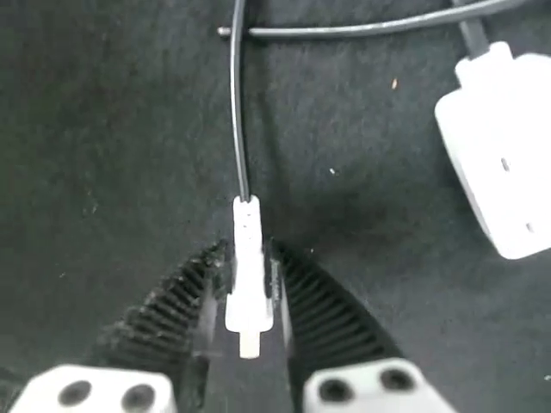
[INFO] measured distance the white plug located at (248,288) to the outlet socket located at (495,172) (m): 0.08
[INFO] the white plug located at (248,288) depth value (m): 0.13
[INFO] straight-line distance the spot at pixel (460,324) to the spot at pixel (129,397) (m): 0.14
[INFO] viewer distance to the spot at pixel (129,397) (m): 0.07
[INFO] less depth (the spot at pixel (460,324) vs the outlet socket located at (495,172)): outlet socket located at (495,172)
